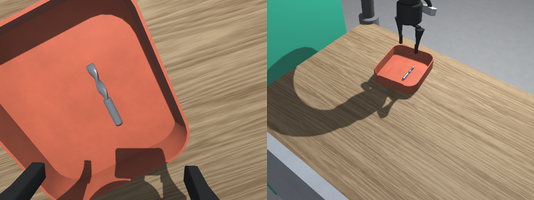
camera to the tray at (x=70, y=103) distance pls
(in centimetres) Format: JSON
Answer: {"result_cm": 22.2}
What depth does the camera see pixel (x=106, y=117) at, in centimetres? Format: JSON
Answer: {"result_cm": 23.4}
does the camera sit more than 30 cm from pixel (x=162, y=83)
Format: JSON
Answer: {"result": false}
Camera-to-pixel (x=70, y=199) range, in centimetres? Format: JSON
Answer: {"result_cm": 22.7}
For this image, determine the depth of pixel (x=63, y=178). (in centimetres) Format: JSON
Answer: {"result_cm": 25.0}
Give me the range from the camera to pixel (x=123, y=164). (in centimetres) Format: JSON
Answer: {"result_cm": 25.2}
